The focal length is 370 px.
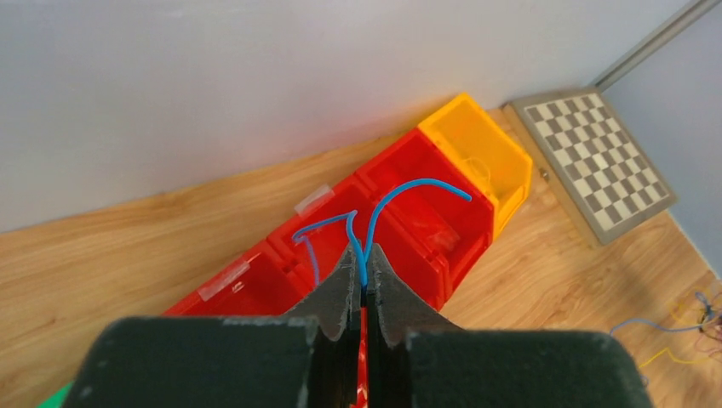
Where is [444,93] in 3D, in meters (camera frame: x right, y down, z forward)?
(0.106, -0.159, 0.512)

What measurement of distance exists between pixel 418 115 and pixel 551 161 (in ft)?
0.862

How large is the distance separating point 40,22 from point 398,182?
38.3cm

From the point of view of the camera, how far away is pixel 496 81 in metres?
0.560

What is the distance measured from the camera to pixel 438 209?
50.8 cm

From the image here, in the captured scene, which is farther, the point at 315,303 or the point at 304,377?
the point at 315,303

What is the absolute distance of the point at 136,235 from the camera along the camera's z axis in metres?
0.370

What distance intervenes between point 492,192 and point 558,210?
0.449 ft

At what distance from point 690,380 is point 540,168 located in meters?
0.394

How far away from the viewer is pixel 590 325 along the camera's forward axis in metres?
0.533

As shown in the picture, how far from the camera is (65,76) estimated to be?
8.99 inches

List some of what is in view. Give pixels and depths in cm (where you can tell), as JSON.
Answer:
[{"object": "single thin blue wire", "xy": [424, 181]}, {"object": "chessboard", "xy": [600, 161], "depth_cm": 67.6}, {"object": "orange bin", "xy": [472, 144], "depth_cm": 55.5}]

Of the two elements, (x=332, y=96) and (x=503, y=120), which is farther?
(x=503, y=120)

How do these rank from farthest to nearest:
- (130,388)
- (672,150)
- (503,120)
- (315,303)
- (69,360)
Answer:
(672,150) > (503,120) > (69,360) > (315,303) > (130,388)

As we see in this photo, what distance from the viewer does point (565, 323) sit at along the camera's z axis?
1.701 ft

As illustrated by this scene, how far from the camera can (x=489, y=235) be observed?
475mm

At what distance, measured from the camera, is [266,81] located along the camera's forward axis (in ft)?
1.051

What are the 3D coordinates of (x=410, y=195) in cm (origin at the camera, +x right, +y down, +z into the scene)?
(5.9, -1.6, 50.9)
